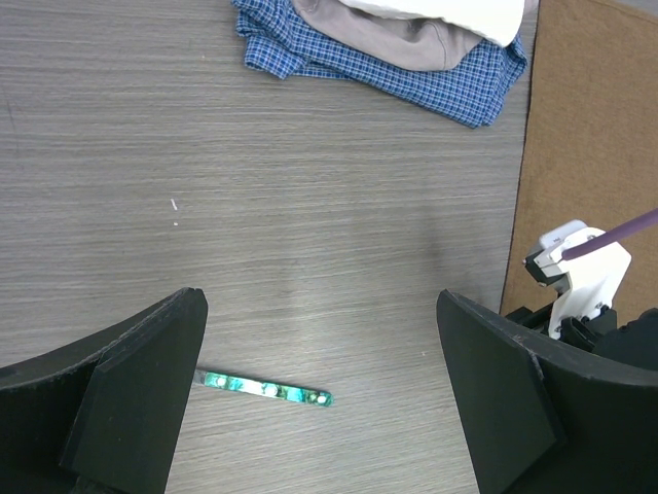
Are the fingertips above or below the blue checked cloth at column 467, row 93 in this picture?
The fingertips appear below the blue checked cloth at column 467, row 93 in the picture.
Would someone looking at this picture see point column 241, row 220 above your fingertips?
Yes.
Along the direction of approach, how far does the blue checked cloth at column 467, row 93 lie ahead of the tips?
Along where the gripper points, the separation between its tips and the blue checked cloth is 0.31 m.
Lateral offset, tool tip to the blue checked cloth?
For the fingers to line up with the blue checked cloth, the hand should shift 0.15 m to the right.
